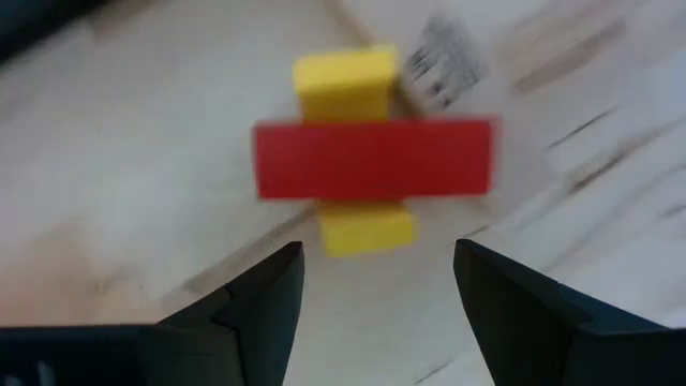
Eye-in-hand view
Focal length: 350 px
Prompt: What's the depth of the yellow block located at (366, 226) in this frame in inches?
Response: 4.3 inches.

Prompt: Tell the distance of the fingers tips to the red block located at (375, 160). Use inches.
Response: 1.2 inches.

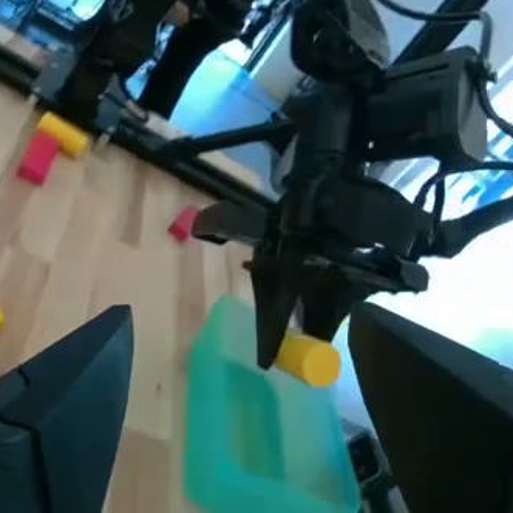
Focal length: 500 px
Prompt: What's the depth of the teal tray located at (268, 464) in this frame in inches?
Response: 17.6 inches.

